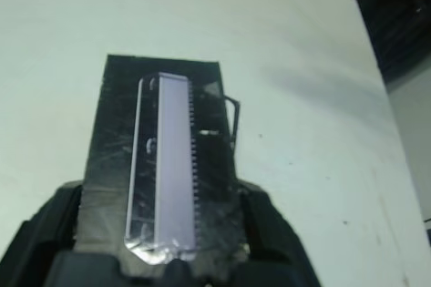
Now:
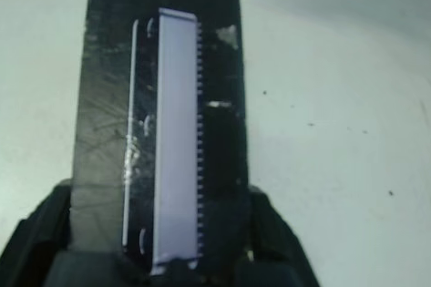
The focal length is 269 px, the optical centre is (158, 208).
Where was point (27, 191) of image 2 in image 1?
hidden
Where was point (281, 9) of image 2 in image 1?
[275, 91]
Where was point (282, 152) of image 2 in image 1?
[266, 175]
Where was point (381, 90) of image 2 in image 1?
[341, 155]
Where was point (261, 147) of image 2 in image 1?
[251, 167]
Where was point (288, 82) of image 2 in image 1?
[275, 134]
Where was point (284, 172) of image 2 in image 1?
[266, 187]
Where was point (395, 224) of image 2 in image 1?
[345, 243]
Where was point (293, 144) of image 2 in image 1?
[274, 172]
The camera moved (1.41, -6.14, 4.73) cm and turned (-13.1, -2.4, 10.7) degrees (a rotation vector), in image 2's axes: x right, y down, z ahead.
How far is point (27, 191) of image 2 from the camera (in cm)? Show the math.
Match in image 1: hidden, so can't triangulate
Depth by eye ≈ 11.9 cm
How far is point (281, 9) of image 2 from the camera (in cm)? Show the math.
Match in image 1: (275, 91)
Lens distortion: small
With the camera's turn undone = (275, 91) rotated by (13.1, 2.4, -10.7) degrees = (274, -21)
Disparity in y = -21 - 9 = -30 px
Pixels from centre = -21 - 208 = -229 px
Depth = (focal length × move down - pixels from centre × move ahead) / disparity = (269 × (-6.14) - (-229) × 4.73) / (-30) = (-1651.66 - (-1083.17)) / (-30) = -568.49 / (-30) = 18.9 cm
